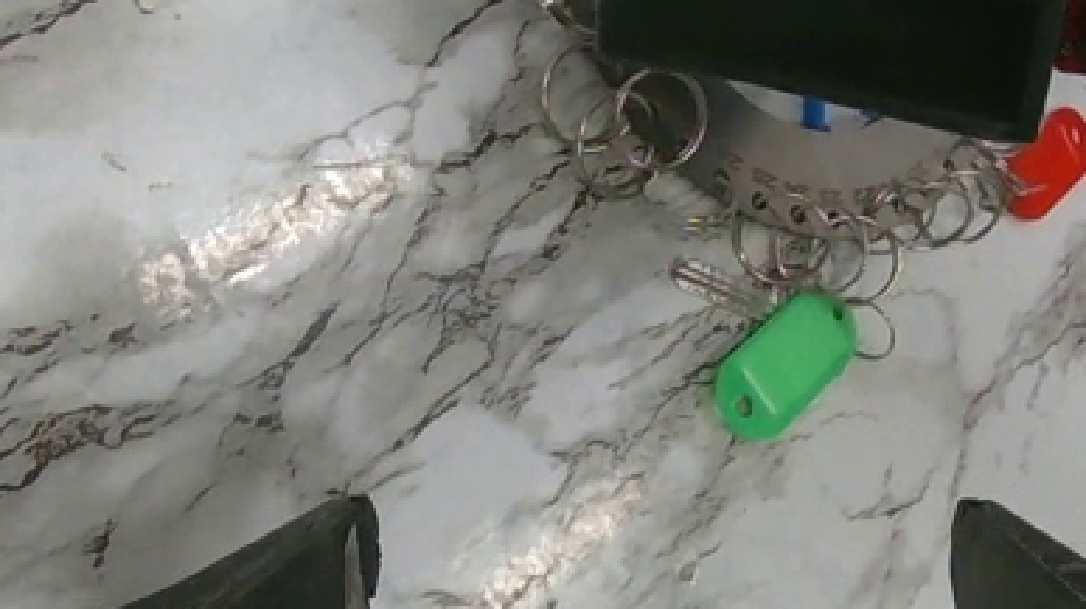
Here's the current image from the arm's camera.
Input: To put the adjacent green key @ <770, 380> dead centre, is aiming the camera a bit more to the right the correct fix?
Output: yes
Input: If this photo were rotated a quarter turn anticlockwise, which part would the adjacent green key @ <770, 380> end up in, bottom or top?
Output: top
